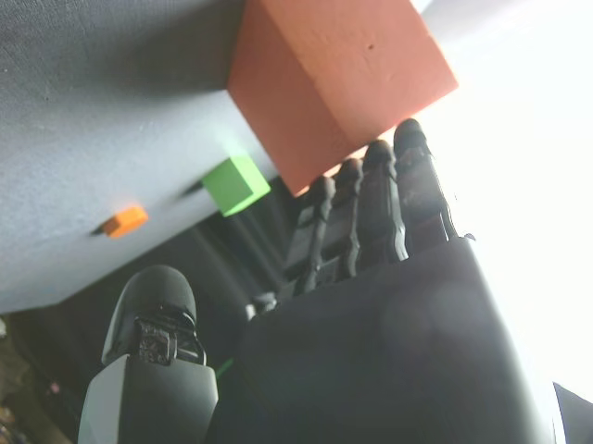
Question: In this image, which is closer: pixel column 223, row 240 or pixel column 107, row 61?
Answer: pixel column 107, row 61

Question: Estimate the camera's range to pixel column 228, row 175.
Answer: 41.8 centimeters

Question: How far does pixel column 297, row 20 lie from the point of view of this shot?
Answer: 16.1 centimeters

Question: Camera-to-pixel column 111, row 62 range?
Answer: 15.1 centimeters

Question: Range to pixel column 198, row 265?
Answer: 84.7 centimeters

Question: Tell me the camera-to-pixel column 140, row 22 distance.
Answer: 14.0 centimeters

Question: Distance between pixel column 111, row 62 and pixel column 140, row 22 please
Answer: 2.6 centimeters

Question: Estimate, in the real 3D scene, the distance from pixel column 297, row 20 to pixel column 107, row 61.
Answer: 9.9 centimeters

